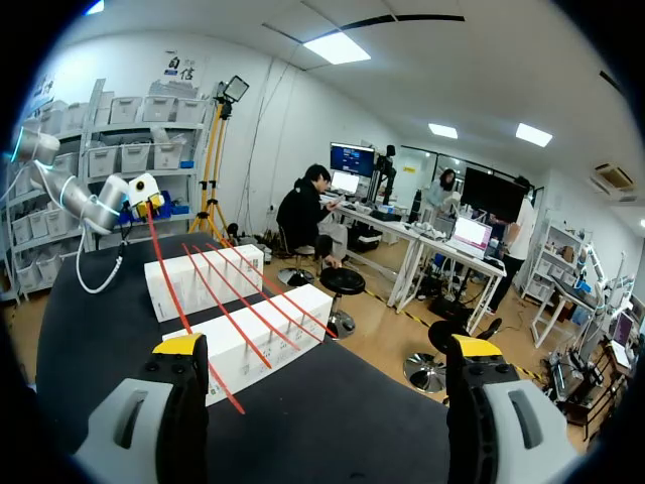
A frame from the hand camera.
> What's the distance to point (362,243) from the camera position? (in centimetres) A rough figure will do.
Roughly 324 cm.
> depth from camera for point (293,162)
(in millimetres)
It's about 3066 mm away.
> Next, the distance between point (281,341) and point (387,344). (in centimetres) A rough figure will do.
My estimate is 143 cm.
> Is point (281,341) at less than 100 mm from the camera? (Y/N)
N
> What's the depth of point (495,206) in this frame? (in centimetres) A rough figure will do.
145 cm.
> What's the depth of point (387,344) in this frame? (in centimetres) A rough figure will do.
Its depth is about 147 cm.
